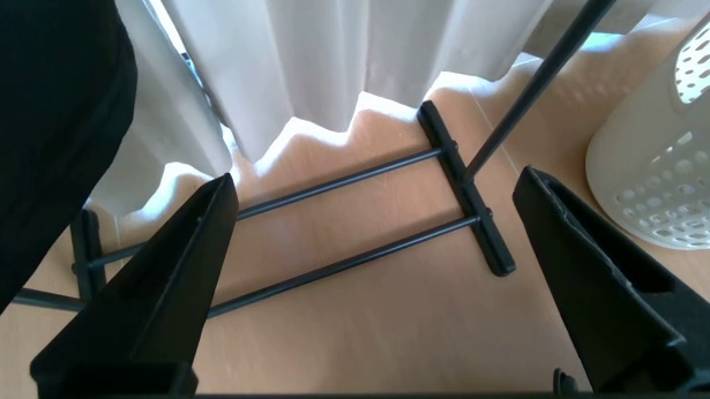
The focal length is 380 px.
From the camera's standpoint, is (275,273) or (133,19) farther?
(275,273)

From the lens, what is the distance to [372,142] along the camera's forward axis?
34.29 inches

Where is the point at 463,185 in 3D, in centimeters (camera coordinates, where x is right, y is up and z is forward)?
(22.7, 3.1, 79.6)

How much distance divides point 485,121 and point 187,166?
69.1 cm

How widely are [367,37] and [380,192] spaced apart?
31.2 cm

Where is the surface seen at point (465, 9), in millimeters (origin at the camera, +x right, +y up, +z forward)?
(217, 374, 742)

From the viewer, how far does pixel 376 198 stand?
813mm

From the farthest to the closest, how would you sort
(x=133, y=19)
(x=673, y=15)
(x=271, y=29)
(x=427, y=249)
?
(x=673, y=15), (x=427, y=249), (x=271, y=29), (x=133, y=19)

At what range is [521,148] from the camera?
87.2 cm

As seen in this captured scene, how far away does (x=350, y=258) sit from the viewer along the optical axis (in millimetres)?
754

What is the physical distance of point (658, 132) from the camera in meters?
0.61

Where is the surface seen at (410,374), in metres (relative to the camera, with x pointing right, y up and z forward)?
(0.100, -0.318, 0.685)

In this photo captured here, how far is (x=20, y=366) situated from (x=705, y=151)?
1.18 metres

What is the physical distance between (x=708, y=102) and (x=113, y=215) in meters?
1.01

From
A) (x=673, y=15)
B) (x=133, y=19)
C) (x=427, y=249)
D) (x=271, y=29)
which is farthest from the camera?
(x=673, y=15)

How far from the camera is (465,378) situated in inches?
26.95

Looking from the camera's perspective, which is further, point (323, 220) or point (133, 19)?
point (323, 220)

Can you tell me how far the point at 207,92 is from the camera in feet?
1.88

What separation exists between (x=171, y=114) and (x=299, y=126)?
0.33 metres

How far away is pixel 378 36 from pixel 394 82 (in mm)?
126

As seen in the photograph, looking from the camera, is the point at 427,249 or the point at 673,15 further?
the point at 673,15

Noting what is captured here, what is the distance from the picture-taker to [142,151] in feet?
2.32

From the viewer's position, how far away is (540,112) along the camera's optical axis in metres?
0.91
